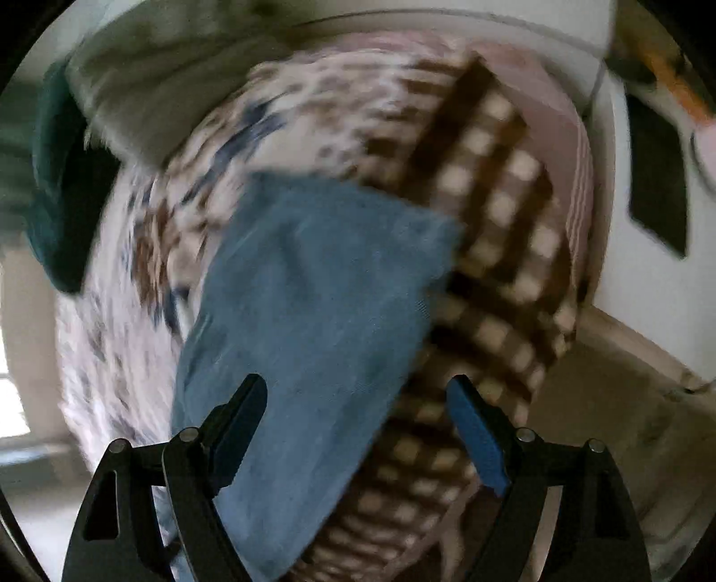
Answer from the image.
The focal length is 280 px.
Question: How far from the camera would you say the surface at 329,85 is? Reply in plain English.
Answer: The image puts the surface at 329,85 at a depth of 19.3 centimetres.

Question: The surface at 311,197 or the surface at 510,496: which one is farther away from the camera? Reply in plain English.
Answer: Of the surface at 311,197 and the surface at 510,496, the one farther from the camera is the surface at 311,197.

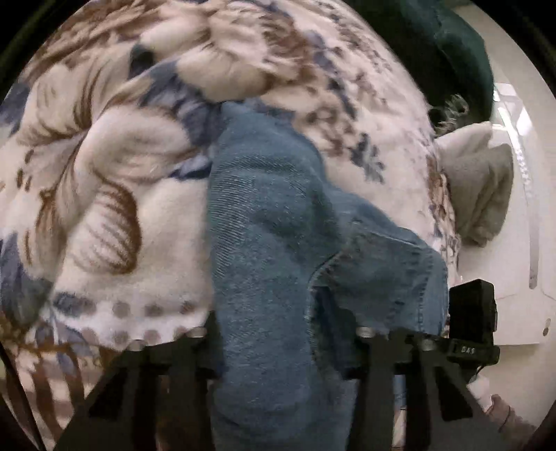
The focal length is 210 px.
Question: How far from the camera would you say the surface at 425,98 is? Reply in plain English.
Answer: The image puts the surface at 425,98 at a depth of 46.3 centimetres.

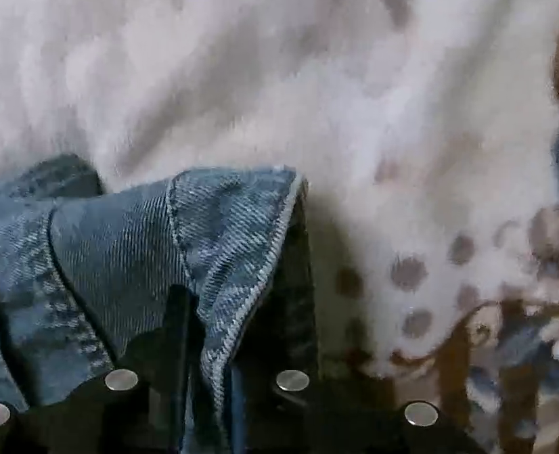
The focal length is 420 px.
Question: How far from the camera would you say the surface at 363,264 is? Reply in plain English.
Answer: The image puts the surface at 363,264 at a depth of 13.4 centimetres.

